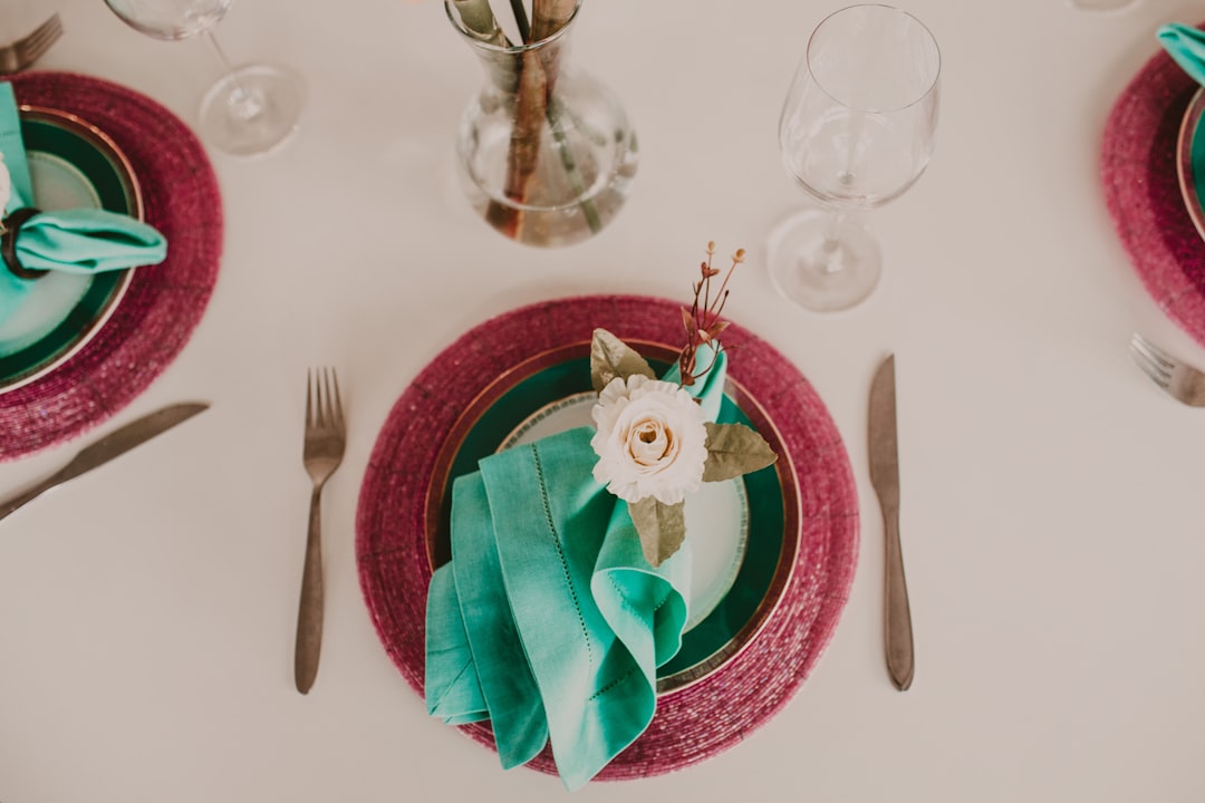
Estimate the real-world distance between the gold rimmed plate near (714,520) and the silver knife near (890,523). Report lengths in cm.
12.1 cm.
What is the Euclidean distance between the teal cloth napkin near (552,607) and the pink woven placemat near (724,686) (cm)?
12.9 cm.
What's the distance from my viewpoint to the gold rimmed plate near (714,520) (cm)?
71.0 cm.
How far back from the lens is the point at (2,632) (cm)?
73.9 cm.
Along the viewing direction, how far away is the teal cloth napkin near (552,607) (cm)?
65.5 cm.
